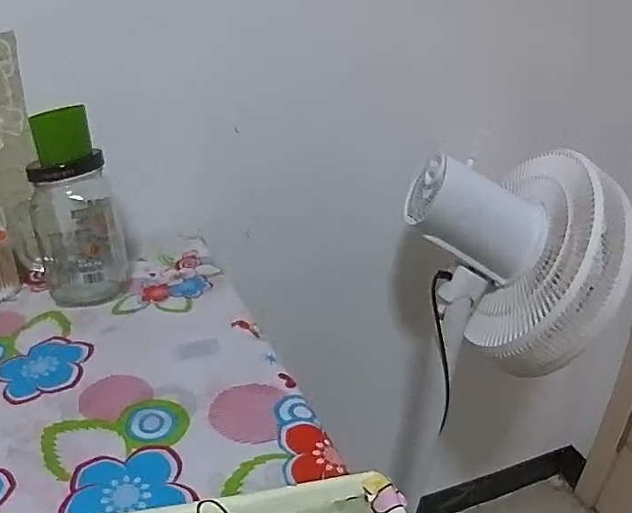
more distant: point column 198, row 52 or point column 100, row 279 ... point column 198, row 52
depth to point column 130, row 413 (millimeters) ... 342
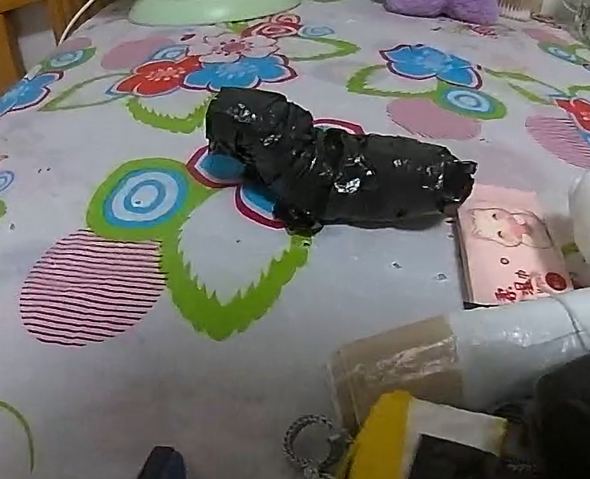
more distant: point column 93, row 58 or point column 127, row 213 ... point column 93, row 58
depth to point column 159, row 141 (millimeters) ... 244
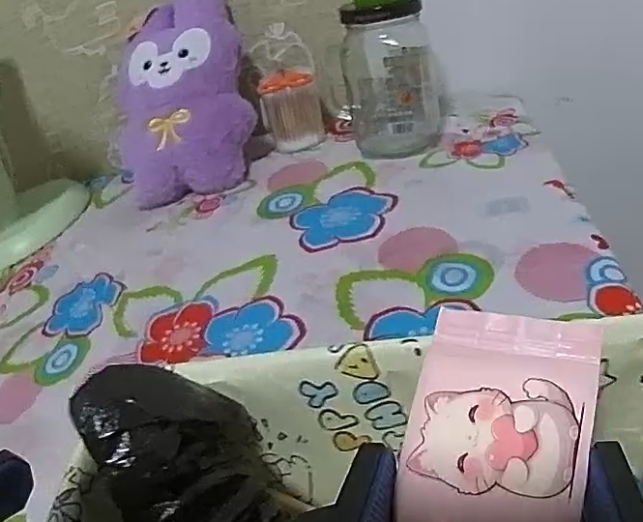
more distant: point column 416, row 405 or point column 88, row 395 ... point column 88, row 395
depth to point column 338, row 152 (millimeters) ... 579
